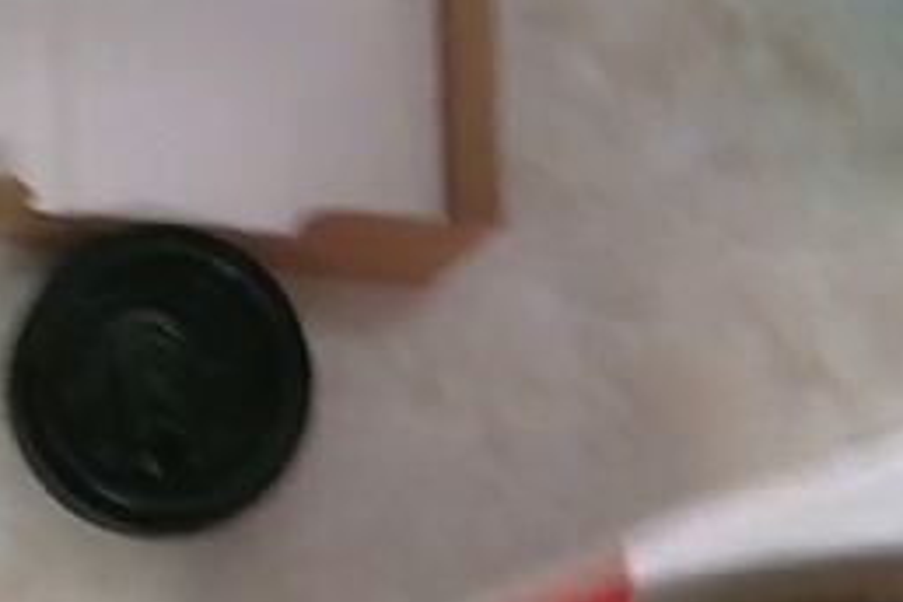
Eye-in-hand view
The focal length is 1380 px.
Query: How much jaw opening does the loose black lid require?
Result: approx. 8.9 centimetres
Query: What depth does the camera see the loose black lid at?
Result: approx. 41.2 centimetres
